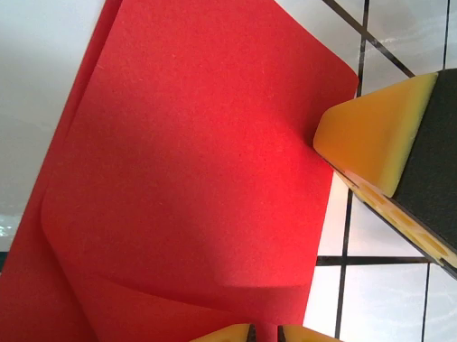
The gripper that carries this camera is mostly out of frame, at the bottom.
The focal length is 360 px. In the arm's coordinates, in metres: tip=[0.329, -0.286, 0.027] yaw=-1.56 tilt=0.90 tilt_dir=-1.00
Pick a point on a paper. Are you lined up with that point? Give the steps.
Paper: pixel (191, 172)
Going straight down, the gripper lands at: (228, 326)
Offset right in the image ~ -0.012 m
Offset up in the image ~ 0.044 m
Image right, in the arm's axes = (cos(yaw), sin(yaw)) = (cos(-1.56), sin(-1.56)) = (0.011, -1.000)
Image up, in the arm's axes = (-sin(yaw), cos(yaw)) = (1.000, 0.011)
Move = offset right * image right + offset up * image up = -0.012 * (0.011, -1.000) + 0.044 * (1.000, 0.011) = (0.044, 0.012) m
Goal = tip + move = (0.329, -0.286) + (0.044, 0.012) = (0.373, -0.274) m
Length of the move = sqrt(0.044**2 + 0.012**2) = 0.046 m
Lined up (within 0.02 m)? 0.046 >= 0.02, so no
